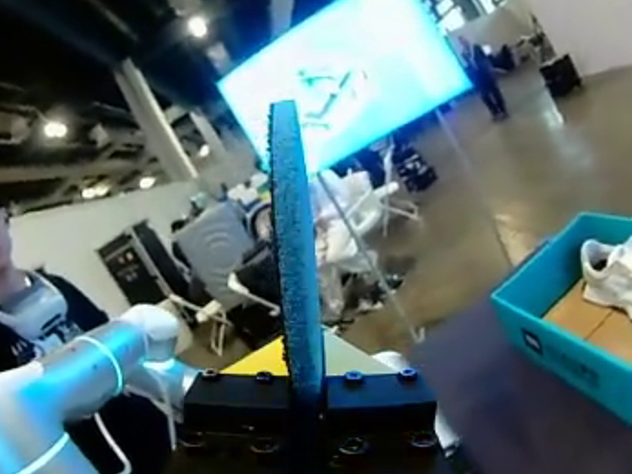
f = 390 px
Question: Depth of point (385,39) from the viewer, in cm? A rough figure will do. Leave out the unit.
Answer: 146

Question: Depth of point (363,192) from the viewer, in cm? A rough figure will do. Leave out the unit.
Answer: 288

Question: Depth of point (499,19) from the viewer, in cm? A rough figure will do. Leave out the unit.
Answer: 545

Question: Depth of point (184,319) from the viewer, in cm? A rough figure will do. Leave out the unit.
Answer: 449

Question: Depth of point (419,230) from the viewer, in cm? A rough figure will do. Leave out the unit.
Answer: 381

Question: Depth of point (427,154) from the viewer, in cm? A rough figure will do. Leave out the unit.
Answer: 594

